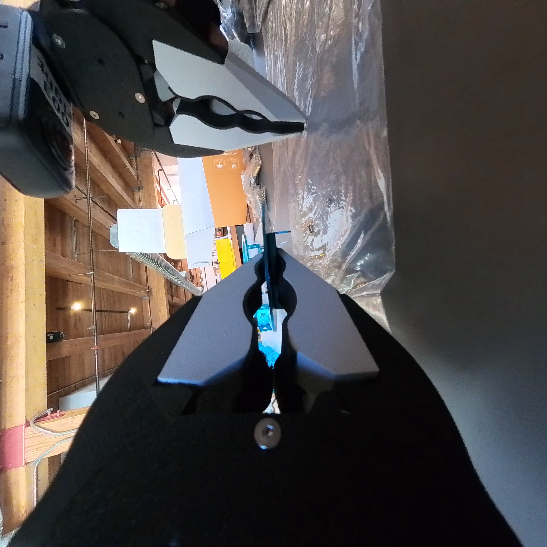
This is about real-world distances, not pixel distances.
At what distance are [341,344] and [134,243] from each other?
138.2cm

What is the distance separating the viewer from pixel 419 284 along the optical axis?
3.64 inches

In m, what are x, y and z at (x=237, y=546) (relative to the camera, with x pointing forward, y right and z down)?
(0.036, -0.006, 0.043)

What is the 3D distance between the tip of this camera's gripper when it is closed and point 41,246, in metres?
3.513

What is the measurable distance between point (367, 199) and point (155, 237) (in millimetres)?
1375

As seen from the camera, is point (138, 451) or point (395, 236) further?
point (395, 236)

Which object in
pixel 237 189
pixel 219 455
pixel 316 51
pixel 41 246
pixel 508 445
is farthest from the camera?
pixel 41 246

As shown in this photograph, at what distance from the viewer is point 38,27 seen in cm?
12.8

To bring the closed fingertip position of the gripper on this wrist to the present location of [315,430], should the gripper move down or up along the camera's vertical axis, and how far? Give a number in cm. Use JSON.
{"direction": "down", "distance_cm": 4.9}

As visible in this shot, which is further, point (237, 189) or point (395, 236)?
point (237, 189)

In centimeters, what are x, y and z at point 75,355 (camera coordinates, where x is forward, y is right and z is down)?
(378.2, -326.1, 135.9)

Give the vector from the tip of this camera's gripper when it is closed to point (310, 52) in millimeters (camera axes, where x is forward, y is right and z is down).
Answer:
(0, 24, -133)

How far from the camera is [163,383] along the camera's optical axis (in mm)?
63

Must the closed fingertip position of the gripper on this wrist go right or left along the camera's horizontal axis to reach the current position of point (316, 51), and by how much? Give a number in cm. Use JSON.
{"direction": "right", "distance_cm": 2.7}

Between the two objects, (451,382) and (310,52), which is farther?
(310,52)

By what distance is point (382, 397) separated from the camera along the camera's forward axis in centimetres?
6.0

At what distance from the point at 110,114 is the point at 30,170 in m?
0.083

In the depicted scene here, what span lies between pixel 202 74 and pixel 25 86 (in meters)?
0.088

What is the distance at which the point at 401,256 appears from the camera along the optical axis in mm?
100

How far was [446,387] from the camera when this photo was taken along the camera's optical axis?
0.087 metres

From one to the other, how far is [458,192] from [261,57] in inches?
12.17

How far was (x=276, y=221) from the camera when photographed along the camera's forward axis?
299mm

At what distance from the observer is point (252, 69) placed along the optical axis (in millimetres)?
148

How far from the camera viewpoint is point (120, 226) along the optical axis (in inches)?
47.80

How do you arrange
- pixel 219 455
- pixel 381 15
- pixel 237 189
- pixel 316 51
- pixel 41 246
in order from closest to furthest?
pixel 219 455, pixel 381 15, pixel 316 51, pixel 237 189, pixel 41 246

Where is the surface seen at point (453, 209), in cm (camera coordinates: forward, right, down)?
(7.5, 5.9, -2.1)

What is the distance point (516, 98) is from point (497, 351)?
68mm
